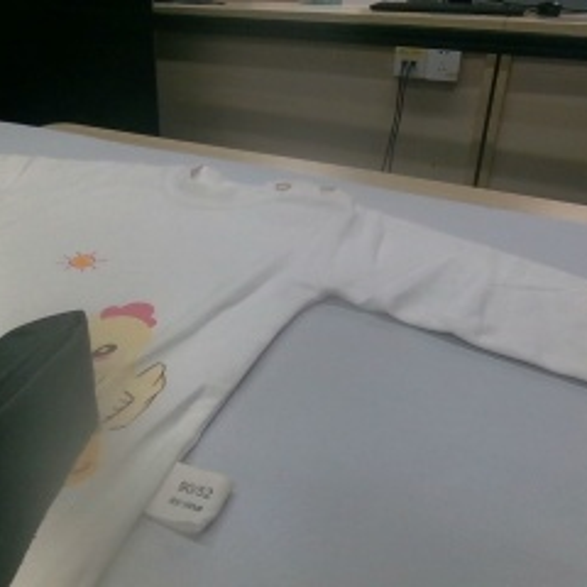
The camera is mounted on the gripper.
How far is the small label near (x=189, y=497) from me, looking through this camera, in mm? 181 millimetres, roughly.
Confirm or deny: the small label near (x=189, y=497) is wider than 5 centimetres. No
